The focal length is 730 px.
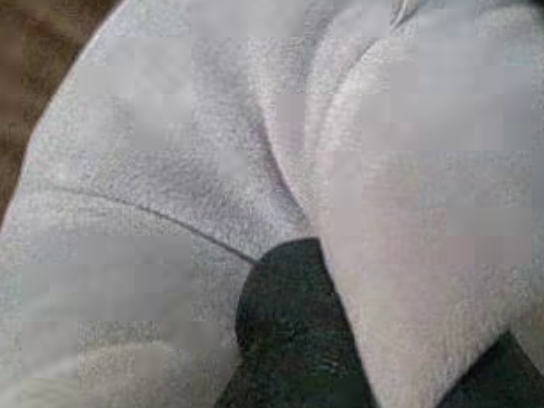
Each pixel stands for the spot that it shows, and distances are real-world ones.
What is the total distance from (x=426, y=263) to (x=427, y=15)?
0.117 ft

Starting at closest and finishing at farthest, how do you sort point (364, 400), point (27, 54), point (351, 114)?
point (364, 400) < point (351, 114) < point (27, 54)

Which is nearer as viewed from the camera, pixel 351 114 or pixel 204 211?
pixel 351 114

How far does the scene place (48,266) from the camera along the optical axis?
11.4 cm

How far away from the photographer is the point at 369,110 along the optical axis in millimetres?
80

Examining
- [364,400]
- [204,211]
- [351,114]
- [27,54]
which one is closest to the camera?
[364,400]

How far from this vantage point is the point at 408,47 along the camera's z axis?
0.082 m

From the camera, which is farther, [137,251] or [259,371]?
[137,251]

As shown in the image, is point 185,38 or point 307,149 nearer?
point 307,149

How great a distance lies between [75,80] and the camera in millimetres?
137

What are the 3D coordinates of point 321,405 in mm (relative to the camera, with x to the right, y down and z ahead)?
(4, 17, 59)

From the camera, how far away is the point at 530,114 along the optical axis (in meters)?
0.071

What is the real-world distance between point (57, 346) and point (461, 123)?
6.3cm

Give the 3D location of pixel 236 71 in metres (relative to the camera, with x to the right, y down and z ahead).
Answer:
(-0.005, -0.020, 0.111)

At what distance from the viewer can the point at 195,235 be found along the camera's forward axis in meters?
0.109

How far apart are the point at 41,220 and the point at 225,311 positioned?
38 mm

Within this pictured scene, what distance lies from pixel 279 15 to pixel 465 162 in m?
0.052

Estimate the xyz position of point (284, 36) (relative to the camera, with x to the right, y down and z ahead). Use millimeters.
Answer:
(2, -25, 108)

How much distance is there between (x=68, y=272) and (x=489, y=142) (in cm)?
6.9

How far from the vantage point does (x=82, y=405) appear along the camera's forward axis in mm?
86

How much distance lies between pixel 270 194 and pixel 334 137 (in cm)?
2.0

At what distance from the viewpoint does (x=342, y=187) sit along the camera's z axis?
7.8 cm

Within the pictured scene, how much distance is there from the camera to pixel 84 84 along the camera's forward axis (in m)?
0.134
